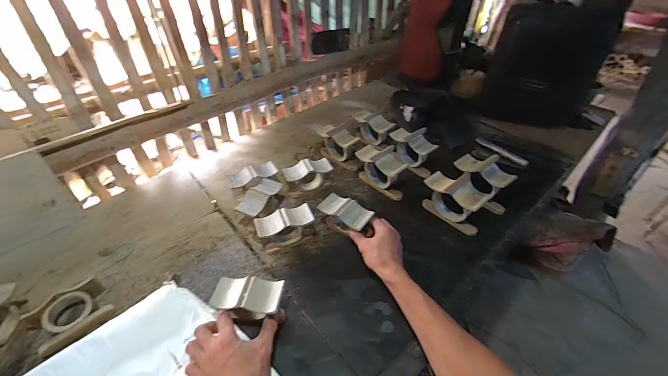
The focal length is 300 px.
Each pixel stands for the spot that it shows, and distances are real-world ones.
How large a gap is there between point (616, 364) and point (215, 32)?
1541mm

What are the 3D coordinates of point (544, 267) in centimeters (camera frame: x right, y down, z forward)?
(84.9, 32.0, 121.3)

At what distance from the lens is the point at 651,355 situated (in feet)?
2.974

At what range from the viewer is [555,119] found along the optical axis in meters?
0.944

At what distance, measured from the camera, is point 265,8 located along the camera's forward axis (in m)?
0.857

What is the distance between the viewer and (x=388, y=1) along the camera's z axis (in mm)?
1124

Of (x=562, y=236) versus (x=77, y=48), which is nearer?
(x=77, y=48)

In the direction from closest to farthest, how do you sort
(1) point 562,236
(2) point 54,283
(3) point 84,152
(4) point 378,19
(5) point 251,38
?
(2) point 54,283, (3) point 84,152, (5) point 251,38, (1) point 562,236, (4) point 378,19

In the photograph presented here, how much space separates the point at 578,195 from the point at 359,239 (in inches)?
48.37

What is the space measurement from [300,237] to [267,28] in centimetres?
64.0

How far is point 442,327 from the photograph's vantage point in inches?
16.48

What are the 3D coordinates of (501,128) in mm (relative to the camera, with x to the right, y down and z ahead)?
(524, -185, 933)

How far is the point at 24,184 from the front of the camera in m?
0.629

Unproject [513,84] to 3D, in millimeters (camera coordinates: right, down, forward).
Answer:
(599, -346, 997)

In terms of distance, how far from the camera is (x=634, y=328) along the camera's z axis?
3.240ft

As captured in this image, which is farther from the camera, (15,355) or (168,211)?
(168,211)

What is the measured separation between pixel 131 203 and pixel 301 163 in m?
0.439

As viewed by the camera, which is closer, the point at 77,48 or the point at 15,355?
the point at 15,355

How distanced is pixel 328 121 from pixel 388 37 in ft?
1.493

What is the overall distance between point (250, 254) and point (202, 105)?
1.428ft

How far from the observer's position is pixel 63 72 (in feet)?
2.117

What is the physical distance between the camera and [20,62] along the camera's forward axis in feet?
1.962

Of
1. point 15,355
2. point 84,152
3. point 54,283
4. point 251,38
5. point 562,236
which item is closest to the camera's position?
point 15,355
